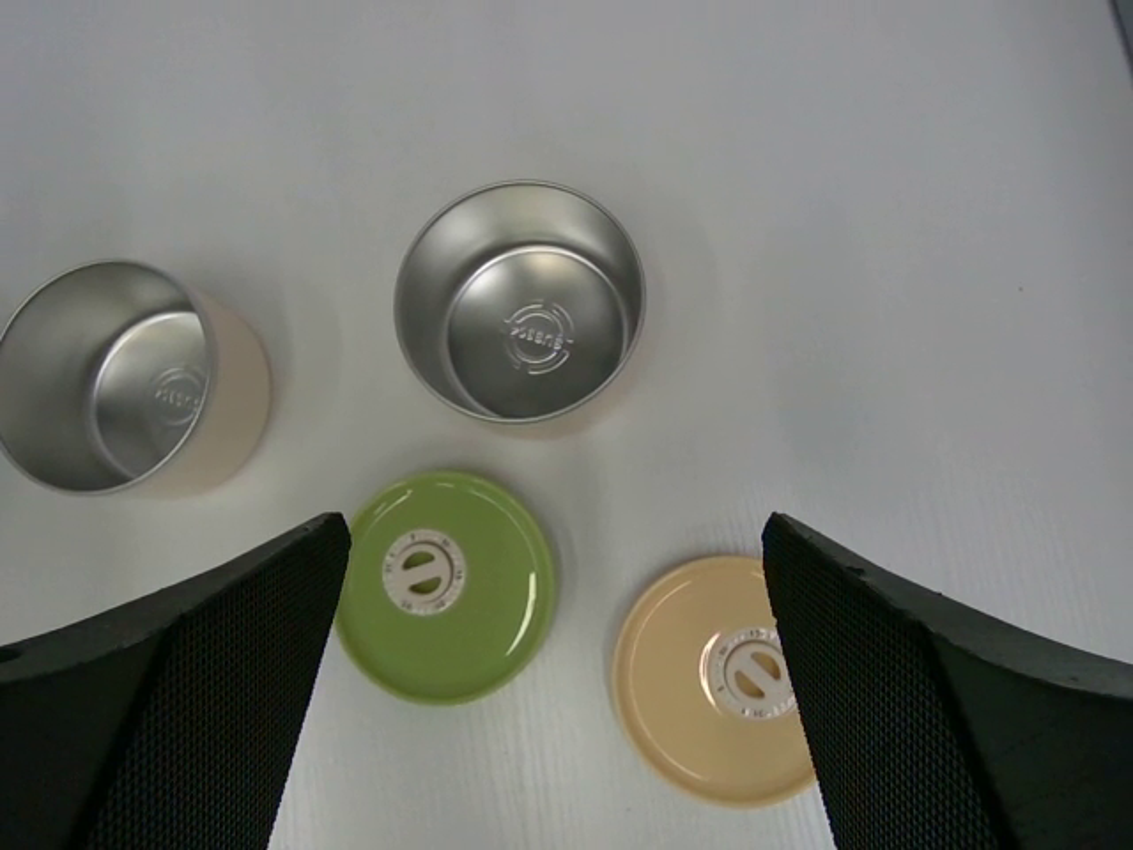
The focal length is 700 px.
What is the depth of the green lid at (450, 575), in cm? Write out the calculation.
Actual size ≈ 11.3 cm
Edge pixels: (429, 701), (468, 476)
Size in pixels = √((468 - 429)² + (701 - 476)²) = 228 px
Distance = focal length · actual size / size in pixels = 700 · 11.3 / 228 = 34.7 cm
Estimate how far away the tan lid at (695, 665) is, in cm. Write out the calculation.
Actual size ≈ 11.1 cm
Edge pixels: (672, 572), (731, 804)
Size in pixels = √((731 - 672)² + (804 - 572)²) = 239 px
Distance = focal length · actual size / size in pixels = 700 · 11.1 / 239 = 32.5 cm
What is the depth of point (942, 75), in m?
0.38
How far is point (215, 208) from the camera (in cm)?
40.4
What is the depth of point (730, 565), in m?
0.34
